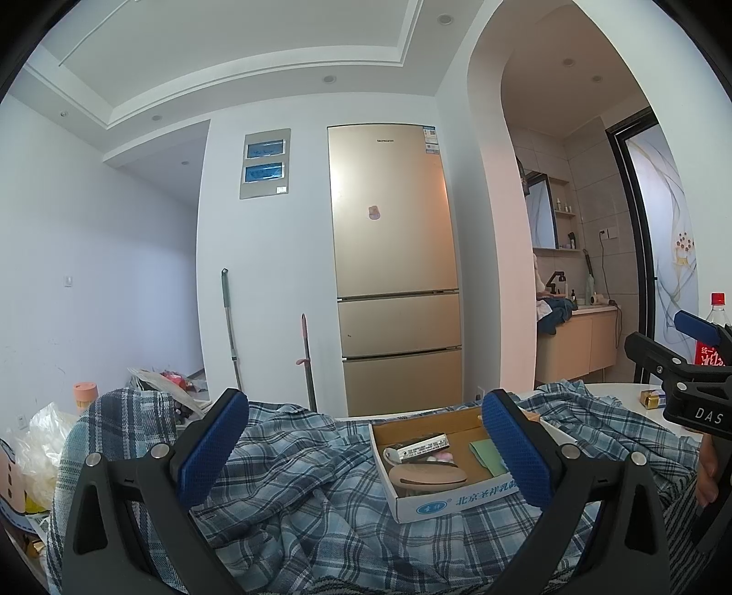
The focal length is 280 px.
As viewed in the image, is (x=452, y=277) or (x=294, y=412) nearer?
(x=294, y=412)

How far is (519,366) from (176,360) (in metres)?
3.513

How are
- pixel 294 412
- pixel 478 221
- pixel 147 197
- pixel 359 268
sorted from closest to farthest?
pixel 294 412
pixel 359 268
pixel 478 221
pixel 147 197

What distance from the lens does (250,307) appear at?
5.295 feet

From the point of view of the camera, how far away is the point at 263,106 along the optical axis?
155.8cm

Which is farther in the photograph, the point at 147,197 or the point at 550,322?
the point at 147,197

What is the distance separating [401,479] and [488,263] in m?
1.347

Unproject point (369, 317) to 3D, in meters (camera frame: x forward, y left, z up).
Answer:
(1.154, -0.016, -0.037)

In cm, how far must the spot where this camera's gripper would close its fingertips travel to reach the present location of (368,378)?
105.8

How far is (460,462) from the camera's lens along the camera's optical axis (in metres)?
0.327

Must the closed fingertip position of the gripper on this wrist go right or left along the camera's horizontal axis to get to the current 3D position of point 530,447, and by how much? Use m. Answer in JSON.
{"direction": "right", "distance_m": 0.051}

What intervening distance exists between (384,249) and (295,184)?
87.3 centimetres

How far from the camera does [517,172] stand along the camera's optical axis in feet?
4.118

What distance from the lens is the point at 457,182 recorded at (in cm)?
159.8

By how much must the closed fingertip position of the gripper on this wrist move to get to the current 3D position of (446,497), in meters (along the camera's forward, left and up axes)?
(0.092, -0.079, -0.150)

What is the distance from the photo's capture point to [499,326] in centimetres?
130.3

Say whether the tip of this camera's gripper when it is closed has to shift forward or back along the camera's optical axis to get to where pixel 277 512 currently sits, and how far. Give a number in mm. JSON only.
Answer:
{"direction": "forward", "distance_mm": 91}

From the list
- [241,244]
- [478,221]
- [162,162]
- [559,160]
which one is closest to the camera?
[478,221]

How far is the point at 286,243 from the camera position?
161.8 cm

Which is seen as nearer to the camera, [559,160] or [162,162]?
[559,160]

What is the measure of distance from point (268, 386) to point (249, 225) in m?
1.009

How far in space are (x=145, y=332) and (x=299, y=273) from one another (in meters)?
2.179

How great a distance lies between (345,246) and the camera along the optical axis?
44.75 inches

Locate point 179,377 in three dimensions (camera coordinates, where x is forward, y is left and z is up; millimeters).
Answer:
(2443, 1979, -725)

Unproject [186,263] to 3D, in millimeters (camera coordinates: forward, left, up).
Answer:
(3174, 2396, 607)

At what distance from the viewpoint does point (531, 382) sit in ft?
4.292

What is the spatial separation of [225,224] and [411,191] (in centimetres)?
117.9
